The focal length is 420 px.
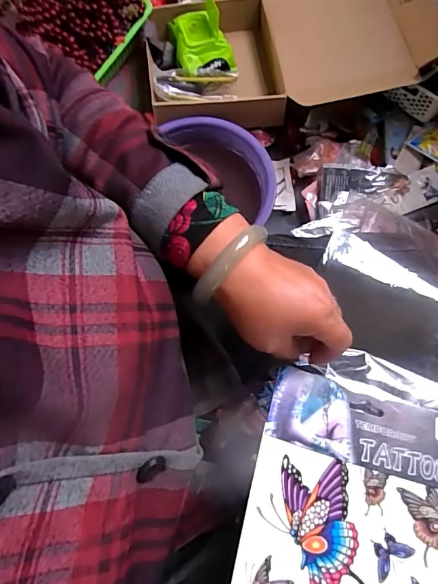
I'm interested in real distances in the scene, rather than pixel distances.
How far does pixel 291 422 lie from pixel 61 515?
16.7cm

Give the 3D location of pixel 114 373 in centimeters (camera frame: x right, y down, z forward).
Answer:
(-5.1, 3.9, 22.3)

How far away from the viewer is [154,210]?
0.943 ft

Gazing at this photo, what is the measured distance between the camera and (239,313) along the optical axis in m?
0.29

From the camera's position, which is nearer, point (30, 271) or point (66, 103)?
point (30, 271)

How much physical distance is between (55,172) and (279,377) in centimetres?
21.8

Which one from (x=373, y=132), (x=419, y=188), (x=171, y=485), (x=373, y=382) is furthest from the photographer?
(x=373, y=132)

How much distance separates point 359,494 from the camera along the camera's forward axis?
0.31 metres

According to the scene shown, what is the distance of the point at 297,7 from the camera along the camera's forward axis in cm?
90.0

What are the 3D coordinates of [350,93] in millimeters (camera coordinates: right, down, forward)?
(249, -370, 720)

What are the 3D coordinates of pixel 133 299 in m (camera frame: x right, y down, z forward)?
(-0.044, 0.002, 0.237)

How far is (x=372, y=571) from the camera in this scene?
0.29 m

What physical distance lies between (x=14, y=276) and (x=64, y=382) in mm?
55

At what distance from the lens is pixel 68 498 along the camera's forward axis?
0.21 metres

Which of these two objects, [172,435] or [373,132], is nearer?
[172,435]

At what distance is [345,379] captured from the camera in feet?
1.13

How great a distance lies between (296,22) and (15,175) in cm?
99.2

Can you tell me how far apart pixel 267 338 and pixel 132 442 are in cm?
10.9

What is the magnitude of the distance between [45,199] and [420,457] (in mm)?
314

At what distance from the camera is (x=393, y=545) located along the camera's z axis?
0.969 ft

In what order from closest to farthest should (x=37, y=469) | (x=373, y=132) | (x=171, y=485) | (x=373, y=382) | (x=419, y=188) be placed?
(x=37, y=469), (x=171, y=485), (x=373, y=382), (x=419, y=188), (x=373, y=132)

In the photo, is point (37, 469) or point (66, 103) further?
point (66, 103)

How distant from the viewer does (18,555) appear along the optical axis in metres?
0.20
